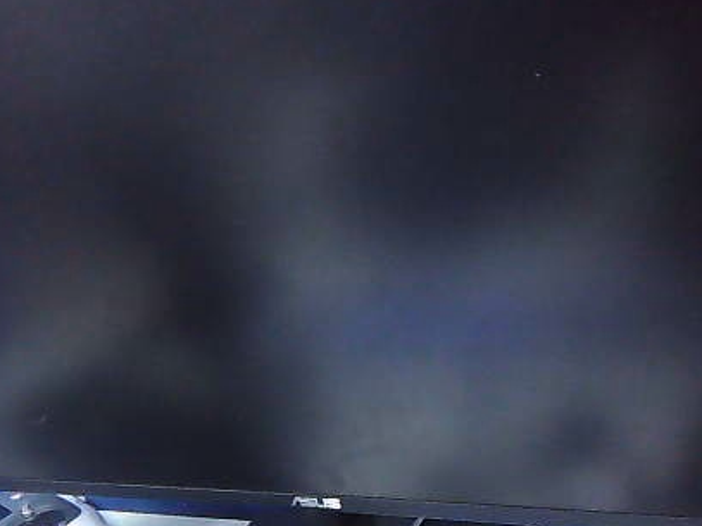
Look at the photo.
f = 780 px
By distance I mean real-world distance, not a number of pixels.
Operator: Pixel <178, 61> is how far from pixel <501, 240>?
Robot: Approx. 149 mm.
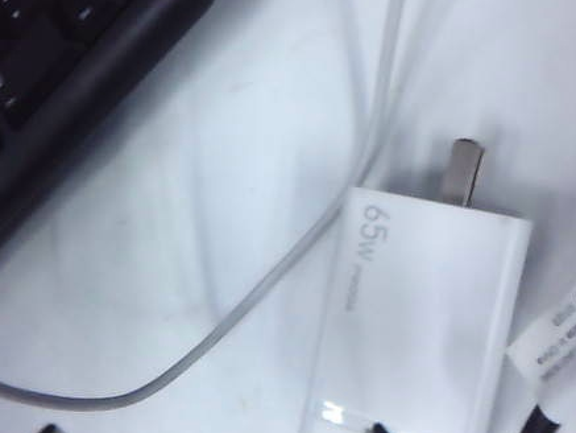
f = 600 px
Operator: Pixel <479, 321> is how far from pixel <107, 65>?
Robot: Approx. 128 mm.
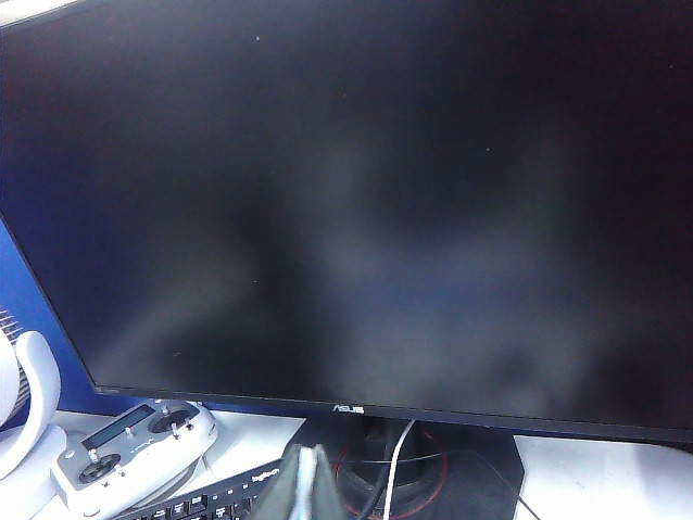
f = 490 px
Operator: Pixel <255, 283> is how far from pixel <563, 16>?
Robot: Approx. 274 mm.
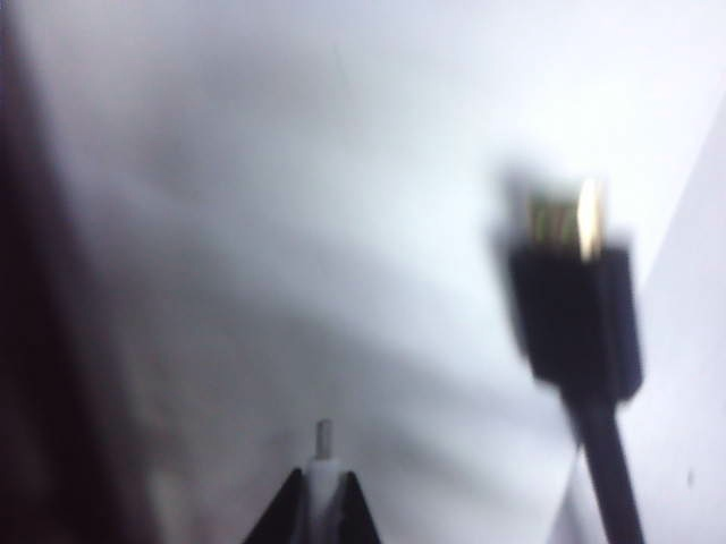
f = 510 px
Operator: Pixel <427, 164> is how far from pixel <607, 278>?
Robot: Approx. 43 mm.
